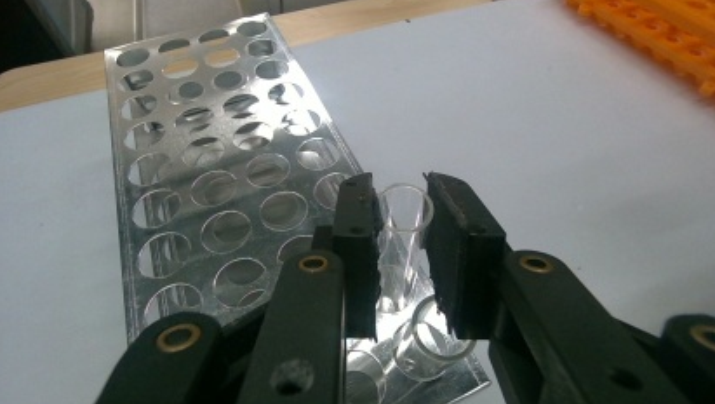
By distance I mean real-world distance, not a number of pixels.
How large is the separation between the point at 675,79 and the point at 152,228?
0.41 meters

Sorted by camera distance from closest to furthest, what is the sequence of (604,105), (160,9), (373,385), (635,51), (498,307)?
(498,307), (373,385), (604,105), (635,51), (160,9)

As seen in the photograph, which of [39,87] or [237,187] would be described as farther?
[39,87]

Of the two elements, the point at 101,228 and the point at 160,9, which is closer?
the point at 101,228

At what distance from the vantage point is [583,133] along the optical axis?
282 millimetres

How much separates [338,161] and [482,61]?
0.764ft

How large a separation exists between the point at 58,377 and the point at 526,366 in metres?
0.22

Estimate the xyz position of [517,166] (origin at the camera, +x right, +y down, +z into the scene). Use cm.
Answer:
(11.3, -2.5, 26.4)

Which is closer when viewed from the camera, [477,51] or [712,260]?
[712,260]

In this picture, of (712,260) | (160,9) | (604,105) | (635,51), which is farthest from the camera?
(160,9)

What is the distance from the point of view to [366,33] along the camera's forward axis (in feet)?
1.20

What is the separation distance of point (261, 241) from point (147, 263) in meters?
0.04

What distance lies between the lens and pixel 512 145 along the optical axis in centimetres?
27.5

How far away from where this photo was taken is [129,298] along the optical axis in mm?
132

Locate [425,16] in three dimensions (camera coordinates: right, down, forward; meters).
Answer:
(0.069, -0.189, 0.382)

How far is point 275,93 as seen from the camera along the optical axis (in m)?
0.20

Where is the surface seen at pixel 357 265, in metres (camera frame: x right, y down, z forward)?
(0.000, 0.014, 0.082)

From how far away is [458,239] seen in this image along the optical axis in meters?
0.08

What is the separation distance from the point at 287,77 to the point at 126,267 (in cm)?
12.3

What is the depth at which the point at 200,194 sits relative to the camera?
0.16m

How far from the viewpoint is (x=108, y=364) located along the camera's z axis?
0.19 meters

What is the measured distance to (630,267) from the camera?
0.712 feet

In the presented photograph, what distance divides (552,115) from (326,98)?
18.0 centimetres
